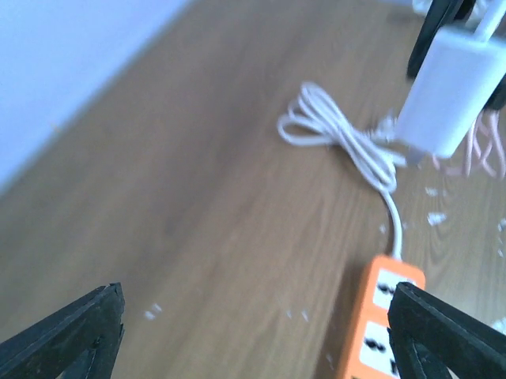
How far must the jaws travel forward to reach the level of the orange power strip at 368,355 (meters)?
I'd say 0.099m.
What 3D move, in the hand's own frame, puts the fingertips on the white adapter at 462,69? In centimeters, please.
Shift 7.4cm to the right, 6.5cm up and 4.6cm forward.
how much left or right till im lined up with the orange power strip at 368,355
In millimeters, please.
Close to 95mm to the right.
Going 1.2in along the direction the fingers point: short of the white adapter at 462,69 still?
yes
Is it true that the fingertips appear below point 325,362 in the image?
No.
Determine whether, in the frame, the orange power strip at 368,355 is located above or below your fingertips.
In the frame, the orange power strip at 368,355 is below the fingertips.
